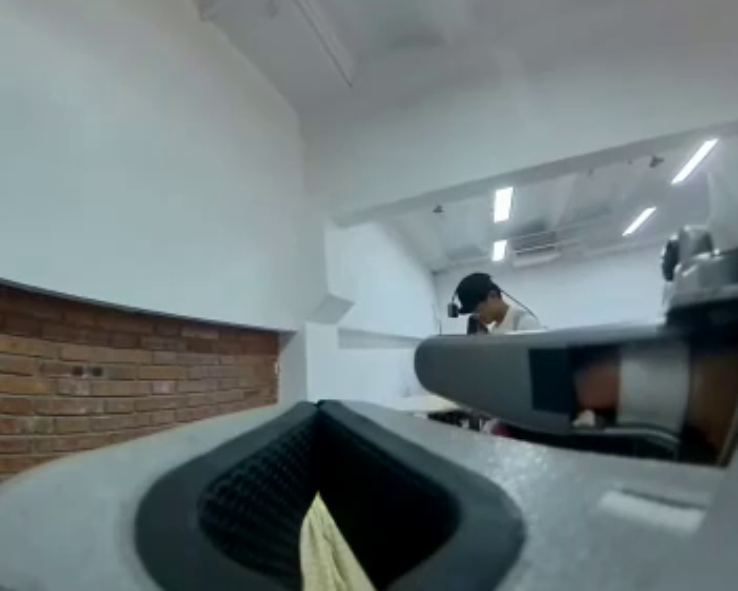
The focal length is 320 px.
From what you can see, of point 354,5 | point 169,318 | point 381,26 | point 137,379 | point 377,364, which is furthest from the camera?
point 377,364

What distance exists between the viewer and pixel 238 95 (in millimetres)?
1490

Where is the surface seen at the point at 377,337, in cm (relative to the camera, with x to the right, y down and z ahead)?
(10.0, 48.3, 365.8)

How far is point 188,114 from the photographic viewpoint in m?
1.135

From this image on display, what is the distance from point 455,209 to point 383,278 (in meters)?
1.548

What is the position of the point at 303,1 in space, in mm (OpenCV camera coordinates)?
(-316, -1651, 1306)

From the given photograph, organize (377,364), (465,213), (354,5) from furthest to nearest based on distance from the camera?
1. (465,213)
2. (377,364)
3. (354,5)

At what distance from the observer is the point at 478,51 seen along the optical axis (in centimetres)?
172.5

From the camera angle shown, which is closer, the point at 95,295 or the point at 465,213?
the point at 95,295

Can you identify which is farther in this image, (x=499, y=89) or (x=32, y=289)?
(x=499, y=89)

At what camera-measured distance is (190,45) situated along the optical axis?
3.683 ft

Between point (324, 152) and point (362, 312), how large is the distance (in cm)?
147.9

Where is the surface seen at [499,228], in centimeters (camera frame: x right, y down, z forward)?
(223.9, -110.1, 521.7)

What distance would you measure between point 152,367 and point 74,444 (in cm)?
41.0

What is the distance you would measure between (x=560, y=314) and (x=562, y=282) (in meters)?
0.647

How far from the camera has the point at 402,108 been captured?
1892mm

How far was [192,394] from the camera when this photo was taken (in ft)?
4.101

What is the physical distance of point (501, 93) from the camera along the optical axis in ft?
5.495

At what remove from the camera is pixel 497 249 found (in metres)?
5.615

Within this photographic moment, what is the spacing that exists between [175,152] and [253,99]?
82.2 cm

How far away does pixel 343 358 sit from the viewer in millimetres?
2693

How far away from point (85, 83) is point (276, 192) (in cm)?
119.9
